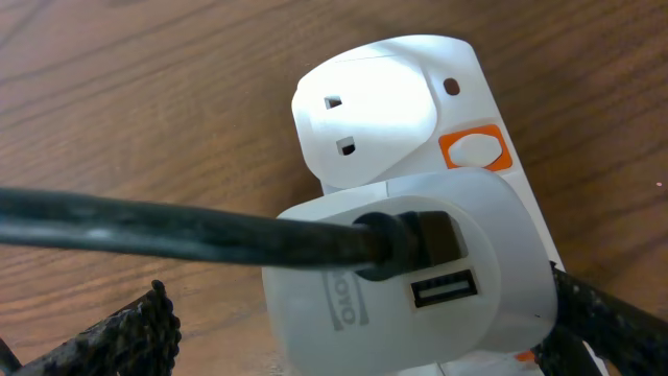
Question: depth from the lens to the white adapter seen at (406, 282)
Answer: 7.5 cm

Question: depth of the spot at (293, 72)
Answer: 16.0 cm

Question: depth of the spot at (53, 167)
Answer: 19.5 cm

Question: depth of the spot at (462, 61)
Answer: 11.8 cm

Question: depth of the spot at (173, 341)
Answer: 9.3 cm

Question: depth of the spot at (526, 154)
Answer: 12.6 cm

